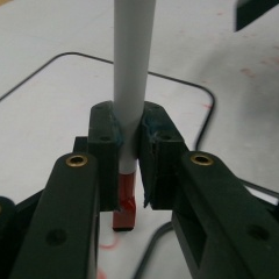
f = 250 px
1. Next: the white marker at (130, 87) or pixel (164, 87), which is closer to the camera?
the white marker at (130, 87)
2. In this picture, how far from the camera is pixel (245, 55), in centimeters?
about 27.3 cm
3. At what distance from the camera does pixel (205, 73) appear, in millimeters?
about 245 mm
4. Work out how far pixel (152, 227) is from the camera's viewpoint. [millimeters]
about 135 mm
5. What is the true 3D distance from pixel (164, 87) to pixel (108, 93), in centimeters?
about 4.8 cm
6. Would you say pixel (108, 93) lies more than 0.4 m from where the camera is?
no
